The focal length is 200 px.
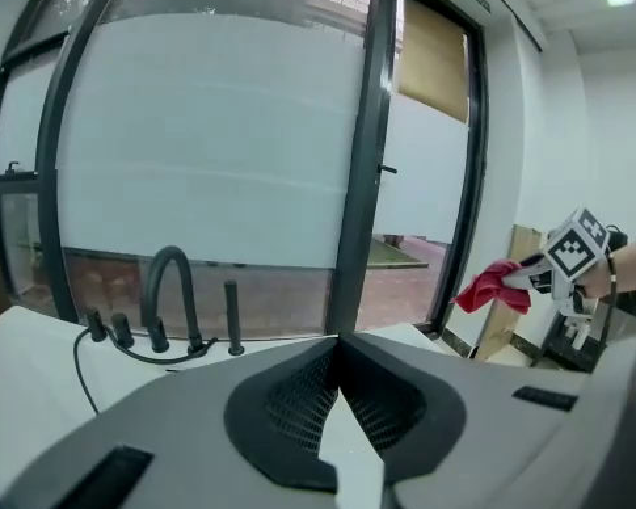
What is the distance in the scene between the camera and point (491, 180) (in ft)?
3.146

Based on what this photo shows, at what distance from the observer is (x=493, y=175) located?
3.075 ft

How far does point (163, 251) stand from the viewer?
272mm

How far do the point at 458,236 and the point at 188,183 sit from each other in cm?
156.1

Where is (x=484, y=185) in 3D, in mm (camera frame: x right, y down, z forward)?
(1104, -449, 1011)

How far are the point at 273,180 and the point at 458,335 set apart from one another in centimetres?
156.0

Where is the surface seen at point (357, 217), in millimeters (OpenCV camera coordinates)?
(185, -177, 907)

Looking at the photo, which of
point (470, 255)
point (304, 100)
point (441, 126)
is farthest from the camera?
point (470, 255)

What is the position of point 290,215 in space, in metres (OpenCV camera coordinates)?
(-0.125, -0.174, 0.877)

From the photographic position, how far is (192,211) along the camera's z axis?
757mm

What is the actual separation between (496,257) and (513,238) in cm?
16.5

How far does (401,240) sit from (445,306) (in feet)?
2.276

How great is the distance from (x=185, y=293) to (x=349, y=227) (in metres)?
0.727

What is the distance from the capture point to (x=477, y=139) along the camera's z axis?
952mm

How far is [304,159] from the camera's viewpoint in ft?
2.663

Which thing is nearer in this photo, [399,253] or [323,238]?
[323,238]

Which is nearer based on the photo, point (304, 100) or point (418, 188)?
point (304, 100)

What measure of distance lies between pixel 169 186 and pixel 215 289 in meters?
0.503

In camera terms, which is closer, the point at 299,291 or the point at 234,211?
the point at 234,211

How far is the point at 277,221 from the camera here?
868mm

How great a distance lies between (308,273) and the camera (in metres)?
1.011

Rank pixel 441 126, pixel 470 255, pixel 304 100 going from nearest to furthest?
pixel 304 100
pixel 441 126
pixel 470 255

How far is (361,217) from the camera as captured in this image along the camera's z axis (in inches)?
35.93
